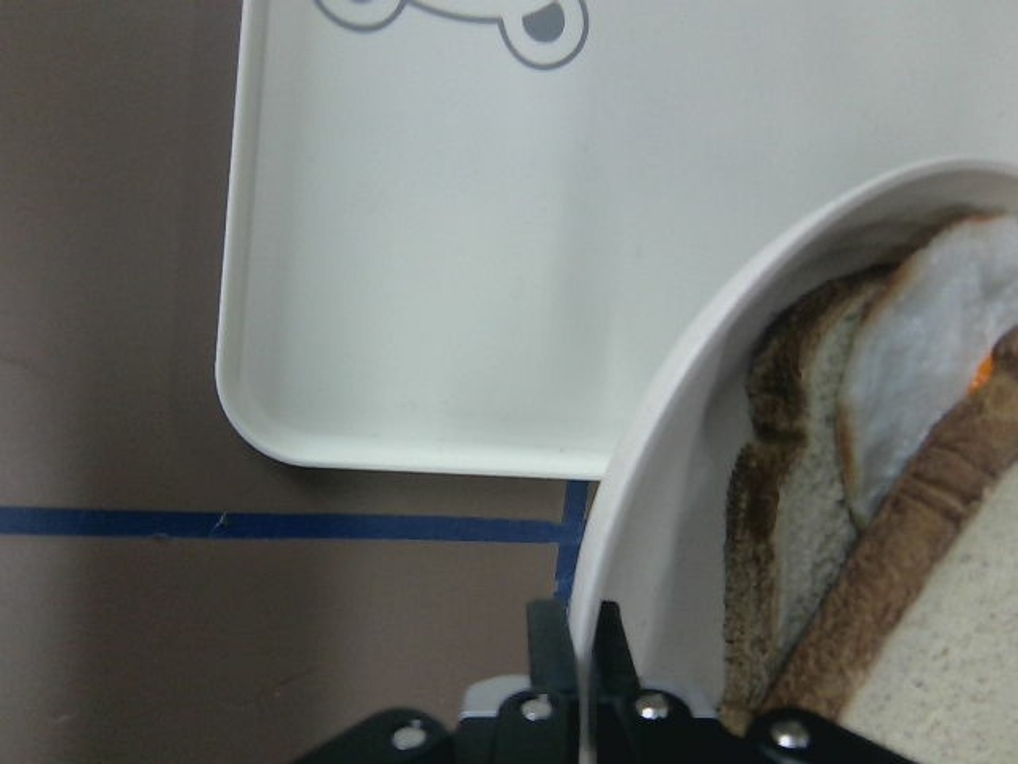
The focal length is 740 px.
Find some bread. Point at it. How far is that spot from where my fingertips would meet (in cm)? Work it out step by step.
Where the fingertips would meet: pixel (570, 649), depth ≈ 16.0 cm
Bread: pixel (786, 476), depth ≈ 16.0 cm
Ahead = object depth - fingertip depth = 16.0 - 16.0 = 0.0 cm
Right of the fingertips ≈ 4.7 cm
Down from the fingertips ≈ -3.8 cm
Straight-line distance = √(ahead² + right² + down²) = √(0.0² + 4.7² + (-3.8)²) = 6.0 cm
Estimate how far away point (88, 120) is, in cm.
24.6
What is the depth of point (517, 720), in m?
0.111
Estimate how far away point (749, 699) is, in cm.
16.5
